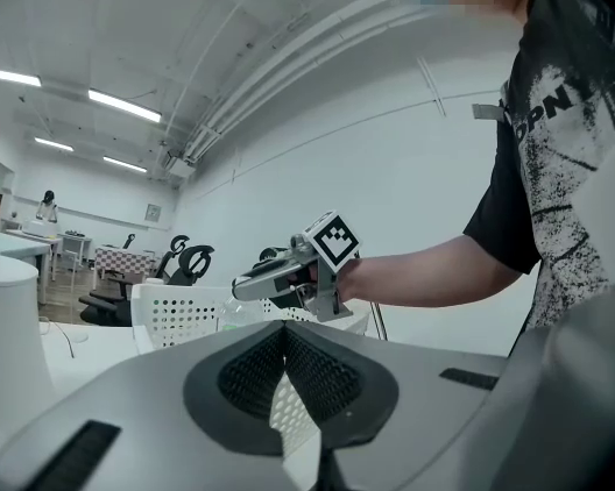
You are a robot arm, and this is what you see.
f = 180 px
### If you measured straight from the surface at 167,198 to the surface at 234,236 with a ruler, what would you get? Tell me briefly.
Straight line: 4.77 m.

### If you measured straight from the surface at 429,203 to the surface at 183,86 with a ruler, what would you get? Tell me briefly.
Straight line: 3.72 m.

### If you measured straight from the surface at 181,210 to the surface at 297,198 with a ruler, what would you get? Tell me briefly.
Straight line: 4.59 m.

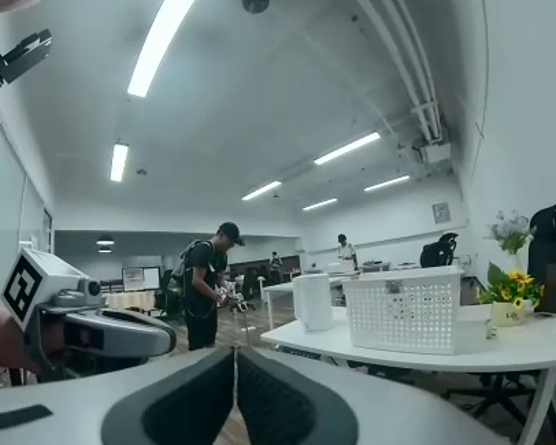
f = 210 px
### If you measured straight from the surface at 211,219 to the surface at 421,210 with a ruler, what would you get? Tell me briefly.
Straight line: 6.09 m.

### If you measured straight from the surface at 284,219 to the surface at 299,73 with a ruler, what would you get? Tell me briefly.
Straight line: 4.50 m.

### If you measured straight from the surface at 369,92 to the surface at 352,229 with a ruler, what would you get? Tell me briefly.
Straight line: 4.31 m.

